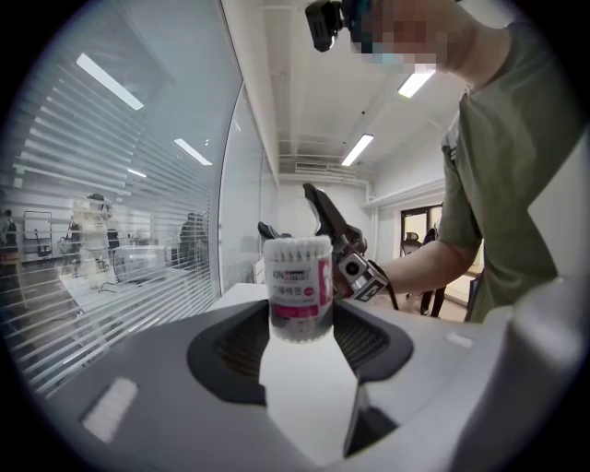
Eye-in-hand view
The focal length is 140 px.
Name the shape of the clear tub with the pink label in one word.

Cylindrical

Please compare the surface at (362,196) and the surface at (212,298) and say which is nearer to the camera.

Of the surface at (362,196) and the surface at (212,298), the shallower in depth is the surface at (212,298).

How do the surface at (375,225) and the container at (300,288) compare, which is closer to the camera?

Depth-wise, of the surface at (375,225) and the container at (300,288), the nearer is the container at (300,288).

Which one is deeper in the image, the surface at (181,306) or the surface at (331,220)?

Seen from the camera, of the surface at (331,220) and the surface at (181,306) the further one is the surface at (181,306).

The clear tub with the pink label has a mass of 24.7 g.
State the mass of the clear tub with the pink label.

24.7 g

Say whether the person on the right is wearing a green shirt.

Yes, the person's shirt is green.

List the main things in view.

Person, tub of cotton swabs, grippers, window blinds, ceiling lights

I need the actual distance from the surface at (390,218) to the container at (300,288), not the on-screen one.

The actual distance between the surface at (390,218) and the container at (300,288) is close to 4.19 m.

